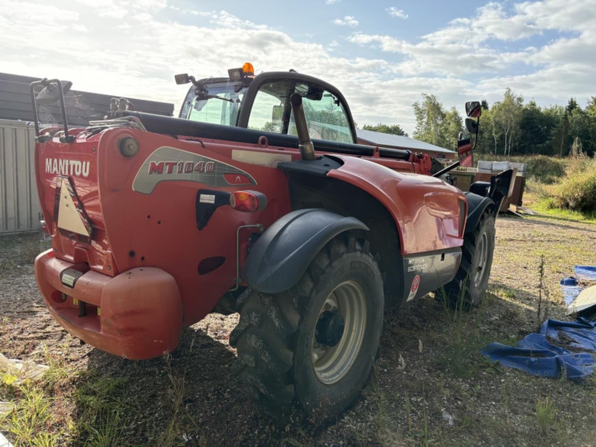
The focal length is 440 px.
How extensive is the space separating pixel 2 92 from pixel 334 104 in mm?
8060

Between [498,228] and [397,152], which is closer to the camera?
[397,152]

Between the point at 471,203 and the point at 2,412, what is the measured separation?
164 inches

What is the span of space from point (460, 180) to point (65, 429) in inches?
476

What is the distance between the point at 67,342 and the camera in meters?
3.55

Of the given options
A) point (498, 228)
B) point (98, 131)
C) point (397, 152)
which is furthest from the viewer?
point (498, 228)

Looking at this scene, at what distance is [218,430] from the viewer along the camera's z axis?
8.00 ft

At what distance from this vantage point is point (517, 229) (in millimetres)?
11070

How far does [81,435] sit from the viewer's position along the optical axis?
2402 millimetres

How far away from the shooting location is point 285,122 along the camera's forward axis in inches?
145

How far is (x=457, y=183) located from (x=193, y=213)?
11.5 m

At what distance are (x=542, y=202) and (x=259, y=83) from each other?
16.6 m

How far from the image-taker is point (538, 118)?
51.3m

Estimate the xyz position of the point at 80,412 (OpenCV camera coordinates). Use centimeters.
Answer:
(-130, 113, 260)

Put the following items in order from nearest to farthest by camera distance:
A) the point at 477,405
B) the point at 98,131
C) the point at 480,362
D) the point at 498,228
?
1. the point at 98,131
2. the point at 477,405
3. the point at 480,362
4. the point at 498,228

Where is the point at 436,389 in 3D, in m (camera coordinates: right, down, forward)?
(0.93, 1.13, 2.95)

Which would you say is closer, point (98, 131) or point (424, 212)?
point (98, 131)

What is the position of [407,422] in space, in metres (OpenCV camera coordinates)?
(0.65, 1.18, 2.58)

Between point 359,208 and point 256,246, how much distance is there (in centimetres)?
97

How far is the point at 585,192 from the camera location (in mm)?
14617

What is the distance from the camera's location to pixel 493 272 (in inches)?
255

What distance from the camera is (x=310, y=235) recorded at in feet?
7.53

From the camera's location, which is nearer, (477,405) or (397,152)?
(477,405)
